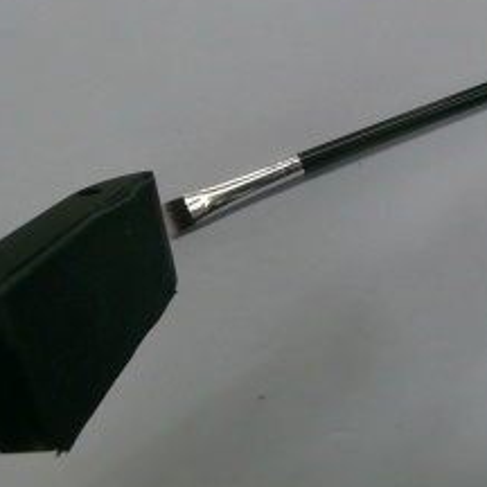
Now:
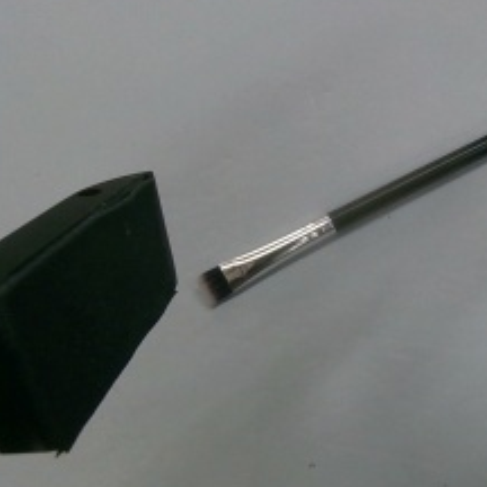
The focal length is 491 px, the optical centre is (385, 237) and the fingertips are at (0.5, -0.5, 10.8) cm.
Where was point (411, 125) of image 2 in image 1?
[387, 79]
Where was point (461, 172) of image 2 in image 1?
[434, 126]
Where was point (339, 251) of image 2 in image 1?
[307, 193]
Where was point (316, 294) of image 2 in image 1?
[279, 231]
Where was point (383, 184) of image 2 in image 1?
[354, 130]
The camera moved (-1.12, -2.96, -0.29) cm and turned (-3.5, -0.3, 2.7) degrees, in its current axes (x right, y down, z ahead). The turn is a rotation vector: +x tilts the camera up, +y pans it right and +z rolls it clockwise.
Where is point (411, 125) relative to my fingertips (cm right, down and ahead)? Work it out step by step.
In image 1: (387, 79)
Lens distortion: small
Without the rotation = (387, 79) rotated by (3.5, 0.3, -2.7) degrees = (381, 45)
Parallax in y = 45 - 125 = -80 px
Pixels from centre = 45 - 237 = -192 px
Depth = (focal length × move down - pixels from centre × move ahead) / parallax = (491 × (-2.96) - (-192) × (-0.29)) / (-80) = (-1453.36 - 55.68) / (-80) = -1509.04 / (-80) = 18.9 cm
Right of the camera = (x - centre x) × depth / focal length = (411 - 385) × 18.9 / 491 = 1.0 cm
Down from the camera = (y - centre y) × depth / focal length = (125 - 237) × 18.9 / 491 = -4.3 cm
Offset = (right, down, depth) - fingertips = (1.0, -4.3, 18.9) - (0.5, -0.5, 10.8) = (0.5, -3.8, 8.1) cm
Is that point where the fingertips would close? no
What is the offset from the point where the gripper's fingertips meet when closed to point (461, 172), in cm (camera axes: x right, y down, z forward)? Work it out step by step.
In image 1: (434, 126)
Lens distortion: small
Without the rotation = (434, 126) rotated by (3.5, 0.3, -2.7) degrees = (431, 92)
Parallax in y = 92 - 172 = -80 px
Pixels from centre = 92 - 237 = -145 px
Depth = (focal length × move down - pixels from centre × move ahead) / parallax = (491 × (-2.96) - (-145) × (-0.29)) / (-80) = (-1453.36 - 42.05) / (-80) = -1495.41 / (-80) = 18.7 cm
Right of the camera = (x - centre x) × depth / focal length = (461 - 385) × 18.7 / 491 = 2.9 cm
Down from the camera = (y - centre y) × depth / focal length = (172 - 237) × 18.7 / 491 = -2.5 cm
Offset = (right, down, depth) - fingertips = (2.9, -2.5, 18.7) - (0.5, -0.5, 10.8) = (2.4, -2.0, 7.9) cm
Is that point where the fingertips would close? no
